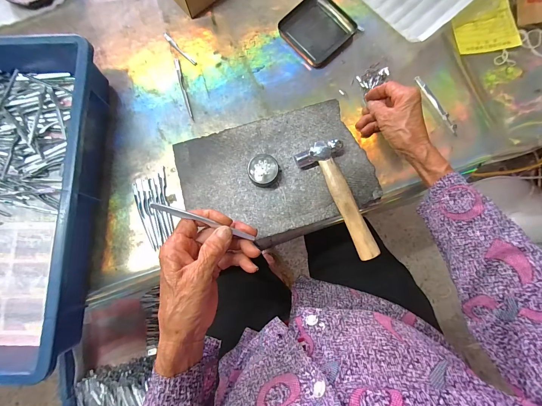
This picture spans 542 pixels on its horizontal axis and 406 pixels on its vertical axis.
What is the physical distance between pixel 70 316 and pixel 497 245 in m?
0.503

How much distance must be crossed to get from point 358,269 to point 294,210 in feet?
0.735

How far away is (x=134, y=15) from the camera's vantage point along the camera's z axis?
0.463 meters

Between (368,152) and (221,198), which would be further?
(368,152)

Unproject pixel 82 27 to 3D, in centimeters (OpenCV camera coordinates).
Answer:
(-32.9, -30.6, 46.5)

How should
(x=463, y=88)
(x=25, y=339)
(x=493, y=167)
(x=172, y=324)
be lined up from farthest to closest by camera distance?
(x=493, y=167) → (x=463, y=88) → (x=25, y=339) → (x=172, y=324)

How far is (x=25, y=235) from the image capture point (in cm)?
39.2

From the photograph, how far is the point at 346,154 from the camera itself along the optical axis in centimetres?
34.9

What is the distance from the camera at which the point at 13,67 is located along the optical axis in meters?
0.414

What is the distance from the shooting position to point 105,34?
1.505ft

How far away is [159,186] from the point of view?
16.05 inches

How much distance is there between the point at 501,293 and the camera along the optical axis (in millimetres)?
281

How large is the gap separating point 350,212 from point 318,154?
0.266 ft

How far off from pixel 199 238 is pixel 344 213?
0.171 m

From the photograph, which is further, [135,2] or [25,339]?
[135,2]

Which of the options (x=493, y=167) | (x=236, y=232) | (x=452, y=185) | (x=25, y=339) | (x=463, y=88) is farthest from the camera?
(x=493, y=167)

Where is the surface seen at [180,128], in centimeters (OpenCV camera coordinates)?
(-14.3, -11.9, 42.3)

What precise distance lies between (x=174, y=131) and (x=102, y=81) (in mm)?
131

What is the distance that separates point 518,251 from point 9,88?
713mm

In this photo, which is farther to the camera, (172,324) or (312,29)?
(312,29)

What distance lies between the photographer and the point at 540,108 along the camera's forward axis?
0.432 metres

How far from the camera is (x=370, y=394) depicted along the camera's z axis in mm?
204

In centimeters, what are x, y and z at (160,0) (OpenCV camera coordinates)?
(-19.2, -35.2, 46.4)
